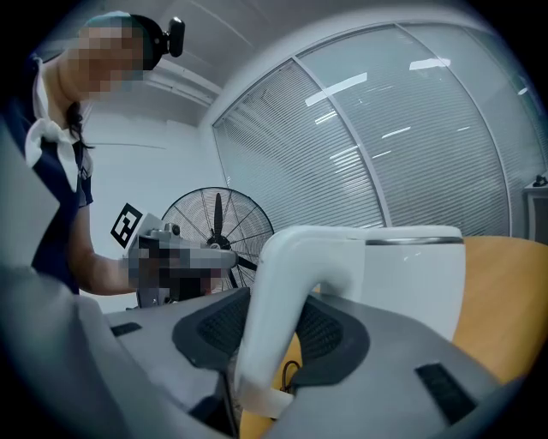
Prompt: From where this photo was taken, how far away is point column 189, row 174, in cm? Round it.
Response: 107 cm.

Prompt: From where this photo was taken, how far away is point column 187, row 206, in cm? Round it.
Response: 67 cm.

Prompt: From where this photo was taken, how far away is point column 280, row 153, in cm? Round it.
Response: 84 cm.

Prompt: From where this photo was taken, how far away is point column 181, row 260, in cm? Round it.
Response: 15 cm.

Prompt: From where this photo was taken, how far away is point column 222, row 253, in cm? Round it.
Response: 17 cm.

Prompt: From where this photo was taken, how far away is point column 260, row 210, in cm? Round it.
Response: 84 cm.

